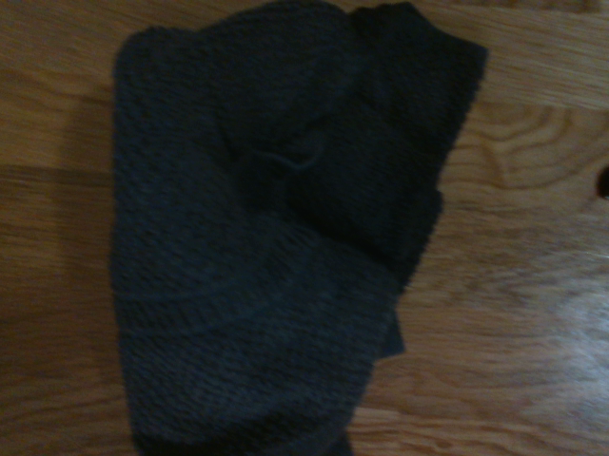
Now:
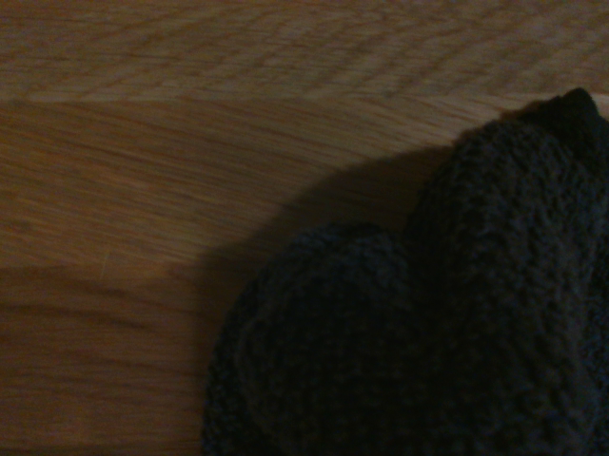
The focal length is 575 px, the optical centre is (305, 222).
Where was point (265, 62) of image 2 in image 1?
out of view
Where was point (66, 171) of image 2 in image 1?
[100, 21]
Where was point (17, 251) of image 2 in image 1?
[69, 63]
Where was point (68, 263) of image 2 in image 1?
[96, 72]
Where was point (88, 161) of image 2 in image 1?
[112, 17]
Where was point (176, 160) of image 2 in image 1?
[162, 20]
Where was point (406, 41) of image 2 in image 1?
out of view
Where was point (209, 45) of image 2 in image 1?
out of view
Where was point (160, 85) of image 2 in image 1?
out of view
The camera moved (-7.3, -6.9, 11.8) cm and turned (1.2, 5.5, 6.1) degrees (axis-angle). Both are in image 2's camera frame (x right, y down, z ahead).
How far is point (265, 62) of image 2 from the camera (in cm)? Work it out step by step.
Match in image 1: out of view, so can't triangulate
Estimated depth: about 18.2 cm
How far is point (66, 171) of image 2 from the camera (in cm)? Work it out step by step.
Match in image 1: (100, 21)
Lens distortion: small
With the camera's turn undone = (100, 21) rotated by (-1.2, -5.5, -6.1) degrees = (16, 53)
Shift in y = 53 - 171 = -118 px
Pixels from centre = 53 - 222 = -169 px
Depth = (focal length * move down - pixels from centre * move ahead) / shift = (575 * (-6.9) - (-169) * 11.8) / (-118) = (-3967.5 - (-1994.2)) / (-118) = -1973.3 / (-118) = 16.7 cm
